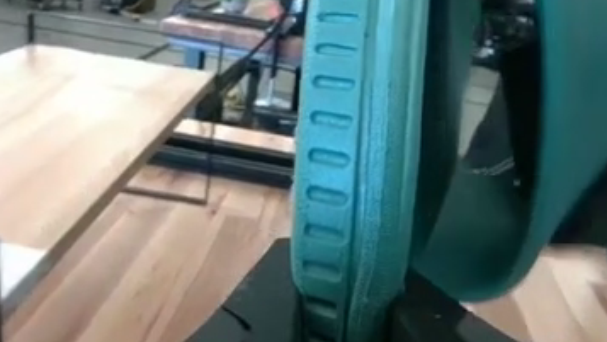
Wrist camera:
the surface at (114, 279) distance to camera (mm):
459
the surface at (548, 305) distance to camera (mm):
525
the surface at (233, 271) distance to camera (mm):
497
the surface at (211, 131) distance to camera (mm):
767
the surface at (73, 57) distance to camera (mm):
532
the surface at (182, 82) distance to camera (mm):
505
